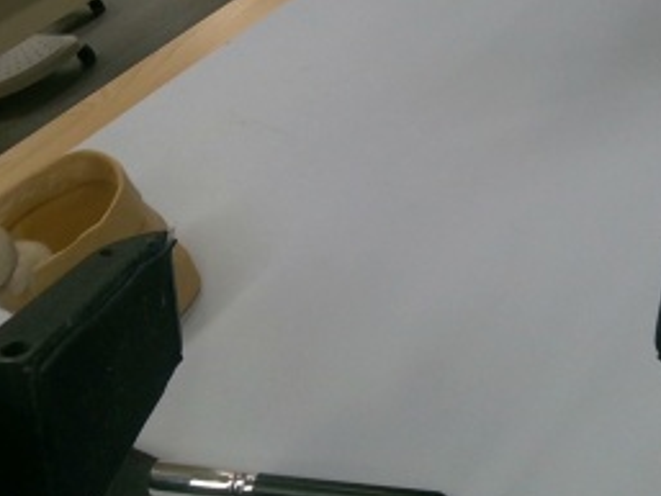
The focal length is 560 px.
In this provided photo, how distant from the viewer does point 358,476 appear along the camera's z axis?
0.216 meters

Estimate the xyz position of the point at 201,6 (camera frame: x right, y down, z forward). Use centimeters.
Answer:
(-42.6, -80.7, 183.8)

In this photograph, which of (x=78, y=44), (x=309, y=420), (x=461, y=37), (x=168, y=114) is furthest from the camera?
(x=78, y=44)

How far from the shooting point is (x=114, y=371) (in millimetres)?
77

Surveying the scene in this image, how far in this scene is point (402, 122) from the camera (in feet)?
1.075

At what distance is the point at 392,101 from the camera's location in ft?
1.124

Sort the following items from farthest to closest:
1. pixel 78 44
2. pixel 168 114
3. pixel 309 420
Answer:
pixel 78 44
pixel 168 114
pixel 309 420

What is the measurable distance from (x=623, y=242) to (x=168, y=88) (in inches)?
13.12

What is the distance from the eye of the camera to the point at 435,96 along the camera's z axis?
333mm

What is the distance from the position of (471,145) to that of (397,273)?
90 mm

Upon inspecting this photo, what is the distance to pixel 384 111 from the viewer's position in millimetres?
338

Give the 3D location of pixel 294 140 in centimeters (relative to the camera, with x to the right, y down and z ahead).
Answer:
(-2.2, -6.8, 34.6)

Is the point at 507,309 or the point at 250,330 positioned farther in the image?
the point at 250,330

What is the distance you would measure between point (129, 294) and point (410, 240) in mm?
206

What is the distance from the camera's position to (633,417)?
0.198 meters

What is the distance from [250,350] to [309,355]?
30 millimetres

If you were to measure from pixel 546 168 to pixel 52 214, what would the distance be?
0.806 ft

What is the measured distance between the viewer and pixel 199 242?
316mm

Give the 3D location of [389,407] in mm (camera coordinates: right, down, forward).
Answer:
(24, 65, 228)

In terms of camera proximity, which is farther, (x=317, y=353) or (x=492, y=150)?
(x=492, y=150)

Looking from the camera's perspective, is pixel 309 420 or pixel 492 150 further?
pixel 492 150

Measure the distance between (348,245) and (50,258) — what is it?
0.438ft

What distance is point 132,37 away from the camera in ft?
6.012
